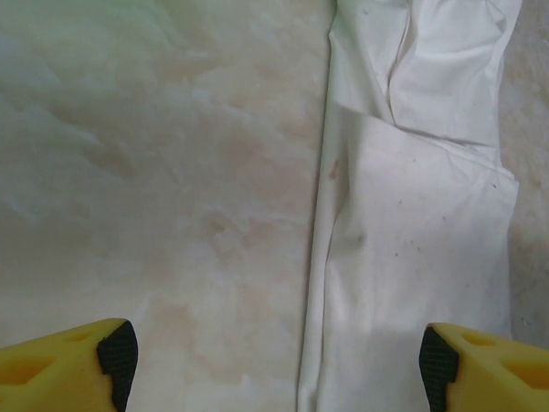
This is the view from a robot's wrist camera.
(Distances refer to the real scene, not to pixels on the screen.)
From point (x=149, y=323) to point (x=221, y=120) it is 12.2 centimeters.
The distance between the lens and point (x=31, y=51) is 17.8 centimeters.
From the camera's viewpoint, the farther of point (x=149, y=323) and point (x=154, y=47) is point (x=154, y=47).
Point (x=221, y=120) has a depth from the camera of 21.9 centimeters.
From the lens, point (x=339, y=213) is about 24.5 centimeters away.
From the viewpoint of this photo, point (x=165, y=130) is 20.1 centimeters away.
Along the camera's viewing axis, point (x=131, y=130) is 19.3 centimeters out.
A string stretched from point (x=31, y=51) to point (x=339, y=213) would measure 19.6 centimeters.
